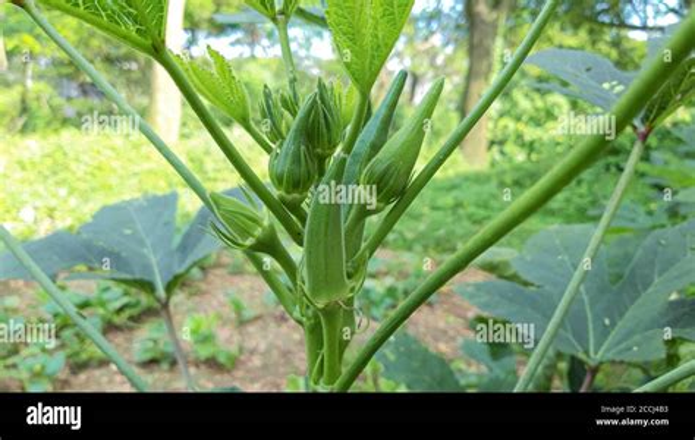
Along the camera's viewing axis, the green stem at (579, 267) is 73.1 cm out.
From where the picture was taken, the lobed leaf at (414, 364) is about 92.4 cm away.
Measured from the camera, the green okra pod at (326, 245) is 57.5 cm away.
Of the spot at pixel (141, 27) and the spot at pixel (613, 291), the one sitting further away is the spot at pixel (613, 291).
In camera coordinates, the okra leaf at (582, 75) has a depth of 83.2 cm.
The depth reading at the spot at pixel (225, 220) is 60.9 cm.
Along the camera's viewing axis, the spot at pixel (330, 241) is 57.6 cm out.
